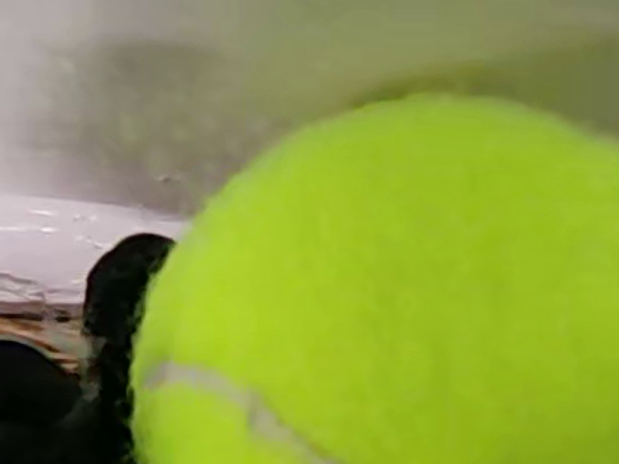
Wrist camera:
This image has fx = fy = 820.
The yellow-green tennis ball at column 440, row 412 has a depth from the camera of 2.7 in.
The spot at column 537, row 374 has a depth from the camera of 2.7 in.
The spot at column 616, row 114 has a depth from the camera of 3.7 in.
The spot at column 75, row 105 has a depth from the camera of 3.7 in.
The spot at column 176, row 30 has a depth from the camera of 3.1 in.
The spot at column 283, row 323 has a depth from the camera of 2.9 in.
